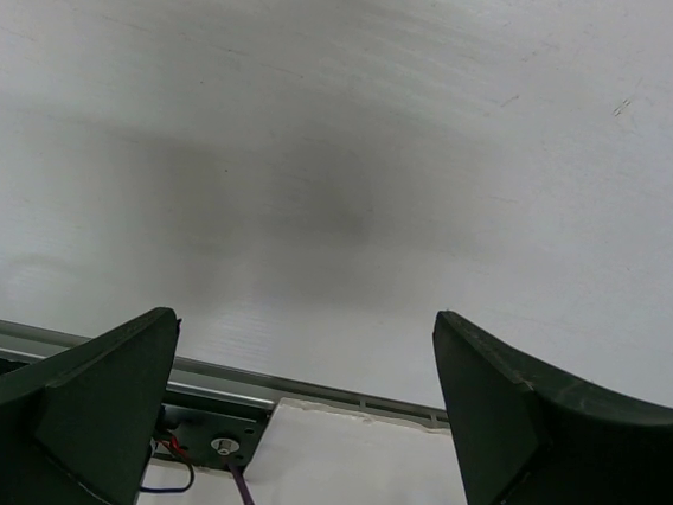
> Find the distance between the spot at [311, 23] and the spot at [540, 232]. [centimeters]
Roughly 13.1 centimeters
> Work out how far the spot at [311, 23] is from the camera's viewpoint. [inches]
Roughly 6.0 inches
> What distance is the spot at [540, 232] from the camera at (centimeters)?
Roughly 20.8 centimeters
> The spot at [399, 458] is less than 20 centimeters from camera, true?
No
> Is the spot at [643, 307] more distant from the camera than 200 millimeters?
Yes
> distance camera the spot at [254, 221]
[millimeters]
Roughly 204 millimeters
